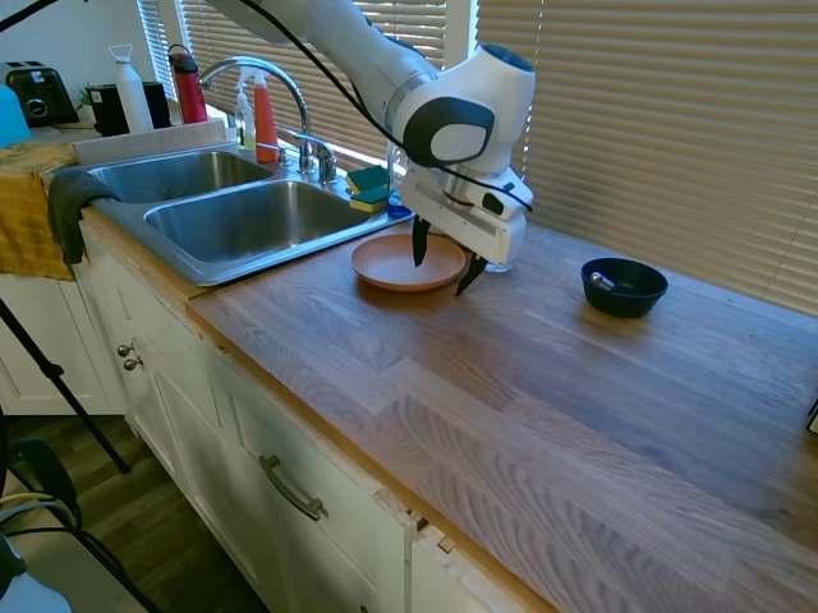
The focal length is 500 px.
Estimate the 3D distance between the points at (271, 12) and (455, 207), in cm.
36.9
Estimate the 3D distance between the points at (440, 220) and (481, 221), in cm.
6.9
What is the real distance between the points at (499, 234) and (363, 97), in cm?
24.1
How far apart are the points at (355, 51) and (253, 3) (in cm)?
20.1
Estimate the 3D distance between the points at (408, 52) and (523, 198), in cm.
22.2
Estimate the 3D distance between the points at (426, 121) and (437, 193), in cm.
18.6
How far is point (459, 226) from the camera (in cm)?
70.4
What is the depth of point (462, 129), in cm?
53.9
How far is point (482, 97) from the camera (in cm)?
54.6
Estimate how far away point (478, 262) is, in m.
0.720
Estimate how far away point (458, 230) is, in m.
0.709
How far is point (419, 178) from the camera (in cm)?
71.2
